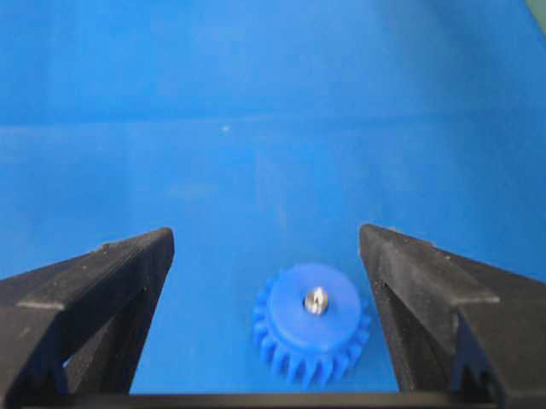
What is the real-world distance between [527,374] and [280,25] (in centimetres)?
43.5

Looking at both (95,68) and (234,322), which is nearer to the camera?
(234,322)

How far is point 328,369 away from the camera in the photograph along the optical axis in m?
0.286

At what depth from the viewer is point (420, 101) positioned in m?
0.431

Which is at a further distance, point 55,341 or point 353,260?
point 353,260

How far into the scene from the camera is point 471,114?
0.427m

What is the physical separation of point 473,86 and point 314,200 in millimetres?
177

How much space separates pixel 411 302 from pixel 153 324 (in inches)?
9.16

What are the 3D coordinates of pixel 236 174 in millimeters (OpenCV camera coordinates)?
(-23, -26, 383)

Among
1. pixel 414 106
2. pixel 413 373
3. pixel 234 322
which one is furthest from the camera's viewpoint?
pixel 414 106

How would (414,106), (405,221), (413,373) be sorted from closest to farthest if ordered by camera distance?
(413,373), (405,221), (414,106)

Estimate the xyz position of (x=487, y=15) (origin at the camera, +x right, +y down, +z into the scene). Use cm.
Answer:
(19.4, -17.5, 49.3)

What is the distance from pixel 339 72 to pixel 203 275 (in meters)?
0.207

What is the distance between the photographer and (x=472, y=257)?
35.7 centimetres

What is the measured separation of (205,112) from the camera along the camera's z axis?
16.22 inches

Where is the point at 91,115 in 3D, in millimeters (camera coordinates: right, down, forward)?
(-130, -71, 404)

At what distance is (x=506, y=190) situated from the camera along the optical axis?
1.274ft

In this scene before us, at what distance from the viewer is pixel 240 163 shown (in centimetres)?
38.8

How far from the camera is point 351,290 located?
29.4cm

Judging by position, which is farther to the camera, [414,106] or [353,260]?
[414,106]

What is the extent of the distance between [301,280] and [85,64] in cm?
26.0

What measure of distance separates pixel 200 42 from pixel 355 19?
0.447 feet

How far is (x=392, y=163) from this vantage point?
15.59 inches
